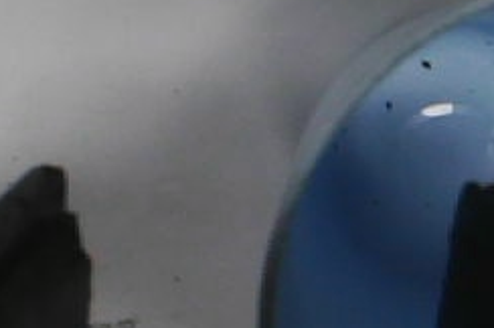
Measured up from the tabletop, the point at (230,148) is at 0.0 cm.
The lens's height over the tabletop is 18.6 cm.
